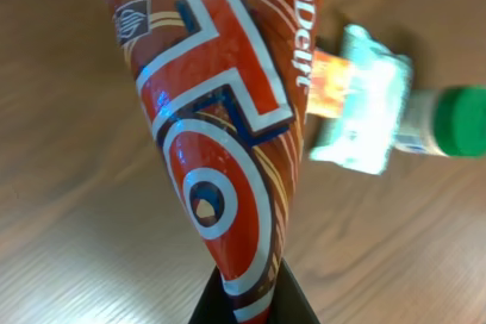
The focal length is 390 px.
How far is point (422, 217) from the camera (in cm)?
44.1
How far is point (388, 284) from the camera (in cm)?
42.6
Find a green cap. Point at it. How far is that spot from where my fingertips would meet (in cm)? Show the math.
Where the fingertips would meet: pixel (243, 291), depth ≈ 9.5 cm
Green cap: pixel (466, 117), depth ≈ 33.6 cm
Forward = object depth - fingertip depth = 33.6 - 9.5 = 24.1 cm
Right of the fingertips ≈ 19.5 cm
Down from the fingertips ≈ -6.3 cm
Distance = sqrt(forward^2 + right^2 + down^2) = sqrt(24.1^2 + 19.5^2 + (-6.3)^2) = 31.6 cm
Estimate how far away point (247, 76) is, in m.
0.080
